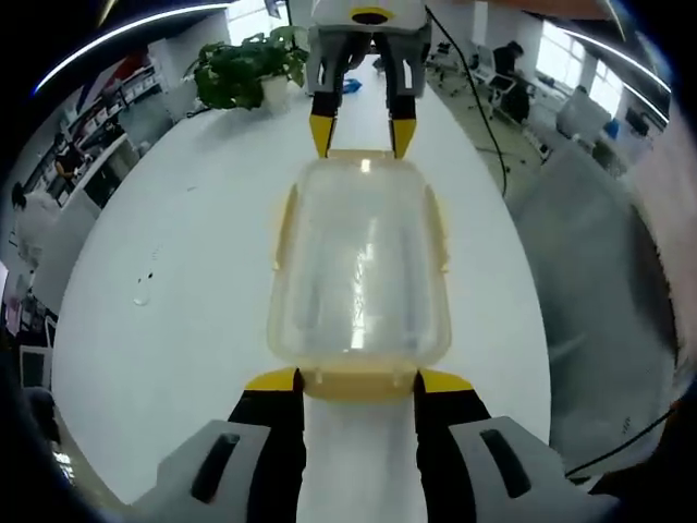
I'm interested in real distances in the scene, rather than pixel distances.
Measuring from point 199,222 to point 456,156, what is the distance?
19.43 inches

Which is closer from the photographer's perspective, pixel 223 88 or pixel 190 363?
pixel 190 363

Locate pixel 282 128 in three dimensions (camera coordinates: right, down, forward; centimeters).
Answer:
(-18.1, -33.2, 48.5)

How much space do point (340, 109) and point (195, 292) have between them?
0.56 metres

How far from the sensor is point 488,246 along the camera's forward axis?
0.922 feet

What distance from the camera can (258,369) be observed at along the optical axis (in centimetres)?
21.0

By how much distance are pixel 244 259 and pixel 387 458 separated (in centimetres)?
28.8

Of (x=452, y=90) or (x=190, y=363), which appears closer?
(x=190, y=363)

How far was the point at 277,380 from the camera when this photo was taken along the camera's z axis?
89 millimetres

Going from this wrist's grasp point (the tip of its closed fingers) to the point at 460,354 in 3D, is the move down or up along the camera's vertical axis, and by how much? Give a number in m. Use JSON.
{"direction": "down", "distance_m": 0.047}

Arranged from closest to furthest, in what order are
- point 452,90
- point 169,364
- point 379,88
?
point 169,364 < point 379,88 < point 452,90

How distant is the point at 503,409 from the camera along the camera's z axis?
17.3cm

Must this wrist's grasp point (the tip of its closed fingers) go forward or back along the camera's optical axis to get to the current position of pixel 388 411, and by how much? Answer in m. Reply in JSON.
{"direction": "forward", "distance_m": 0.062}

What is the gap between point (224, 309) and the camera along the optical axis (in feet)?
0.81

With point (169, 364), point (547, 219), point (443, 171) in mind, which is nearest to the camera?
point (169, 364)

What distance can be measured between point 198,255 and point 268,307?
156mm

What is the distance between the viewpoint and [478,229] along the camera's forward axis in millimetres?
297

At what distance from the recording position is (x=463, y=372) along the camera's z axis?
20.2cm

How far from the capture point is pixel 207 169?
0.42 m

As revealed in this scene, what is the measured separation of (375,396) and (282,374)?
1.97 inches

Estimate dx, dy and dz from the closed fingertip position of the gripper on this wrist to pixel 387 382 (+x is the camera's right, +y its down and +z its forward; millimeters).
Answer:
(19, 12, -17)

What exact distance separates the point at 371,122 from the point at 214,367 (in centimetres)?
55.8

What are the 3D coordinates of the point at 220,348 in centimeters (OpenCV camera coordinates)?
(-15.6, 10.0, 22.1)

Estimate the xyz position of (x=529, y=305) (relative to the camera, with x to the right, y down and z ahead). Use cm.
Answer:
(22.5, 5.7, 23.2)

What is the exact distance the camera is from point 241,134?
496mm

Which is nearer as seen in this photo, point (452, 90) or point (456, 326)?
point (456, 326)

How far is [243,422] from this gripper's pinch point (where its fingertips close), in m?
0.08
